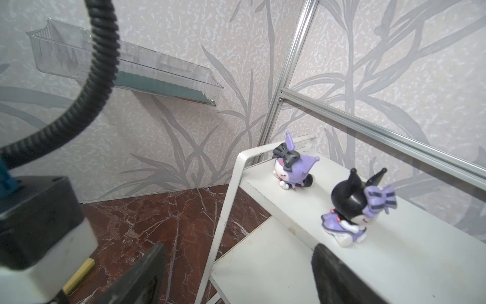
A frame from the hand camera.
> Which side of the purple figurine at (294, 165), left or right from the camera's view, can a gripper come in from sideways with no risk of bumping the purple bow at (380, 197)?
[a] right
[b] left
b
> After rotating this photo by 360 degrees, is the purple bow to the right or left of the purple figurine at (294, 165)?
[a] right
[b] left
a
